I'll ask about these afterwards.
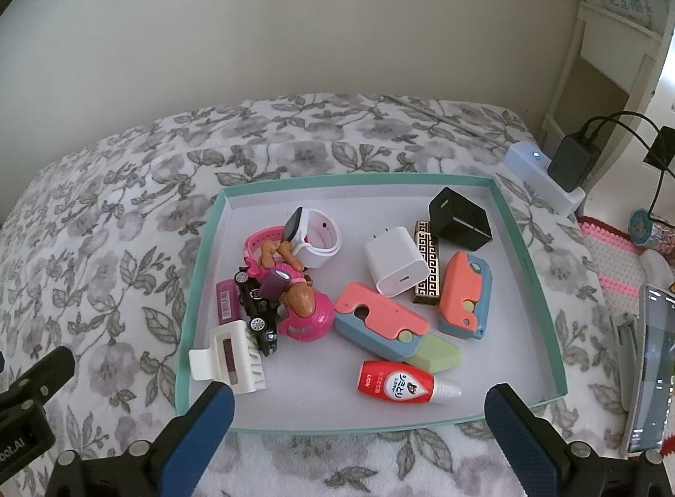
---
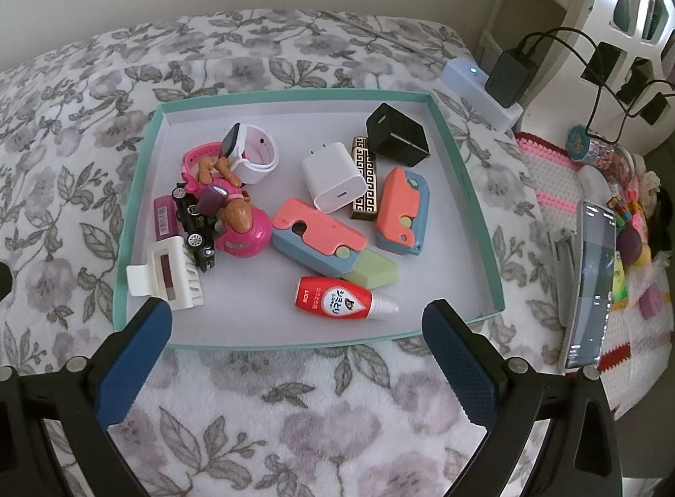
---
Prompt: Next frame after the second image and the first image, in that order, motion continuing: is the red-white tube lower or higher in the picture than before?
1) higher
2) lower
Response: 2) lower

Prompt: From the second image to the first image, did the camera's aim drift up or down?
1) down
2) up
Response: 2) up

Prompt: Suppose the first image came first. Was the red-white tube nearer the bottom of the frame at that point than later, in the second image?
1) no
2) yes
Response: 2) yes

